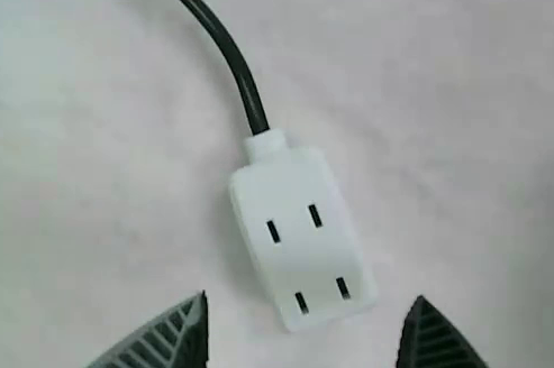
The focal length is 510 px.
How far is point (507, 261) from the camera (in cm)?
15.3
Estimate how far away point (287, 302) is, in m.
0.14
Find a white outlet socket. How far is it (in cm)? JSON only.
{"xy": [302, 233], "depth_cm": 13.7}
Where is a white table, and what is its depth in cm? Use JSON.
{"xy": [12, 173], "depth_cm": 16.0}
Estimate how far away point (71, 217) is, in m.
0.16
